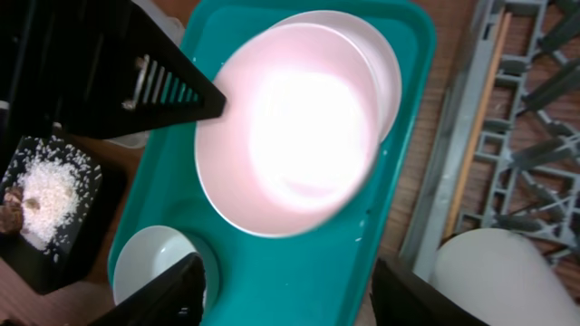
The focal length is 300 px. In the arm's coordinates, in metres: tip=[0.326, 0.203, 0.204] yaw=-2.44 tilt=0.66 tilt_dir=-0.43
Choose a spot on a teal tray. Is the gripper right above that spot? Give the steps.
Teal tray: pixel (294, 279)
Going straight down, the gripper lands at: (354, 228)
Offset right in the picture ≈ -0.062 m
Offset up in the picture ≈ -0.053 m
Picture right, in the arm's axes = (cos(yaw), sin(yaw)) = (cos(-2.44), sin(-2.44)) = (-0.764, -0.645)
Picture up, in the arm's axes = (-sin(yaw), cos(yaw)) = (0.645, -0.764)
Move = offset right · picture right + offset up · picture up = -0.062 · (-0.764, -0.645) + (-0.053) · (0.645, -0.764) = (0.013, 0.080) m
Goal = tip + move = (0.326, 0.203) + (0.013, 0.080) = (0.339, 0.283) m
Distance to move = √(0.013² + 0.080²) = 0.081 m
Lined up (within 0.02 m)? 0.081 ≥ 0.02, so no
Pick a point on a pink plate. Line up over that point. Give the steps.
Pink plate: pixel (286, 148)
Going straight down, the gripper lands at: (354, 228)
Offset right in the picture ≈ -0.036 m
Offset up in the picture ≈ 0.062 m
Picture right, in the arm's axes = (cos(yaw), sin(yaw)) = (cos(-2.44), sin(-2.44)) = (-0.764, -0.645)
Picture up, in the arm's axes = (-sin(yaw), cos(yaw)) = (0.645, -0.764)
Move = offset right · picture right + offset up · picture up = -0.036 · (-0.764, -0.645) + 0.062 · (0.645, -0.764) = (0.067, -0.024) m
Goal = tip + move = (0.326, 0.203) + (0.067, -0.024) = (0.393, 0.179) m
Distance to move = √(0.067² + (-0.024)²) = 0.071 m
Lined up before moving (within 0.02 m)? 0.071 ≥ 0.02, so no
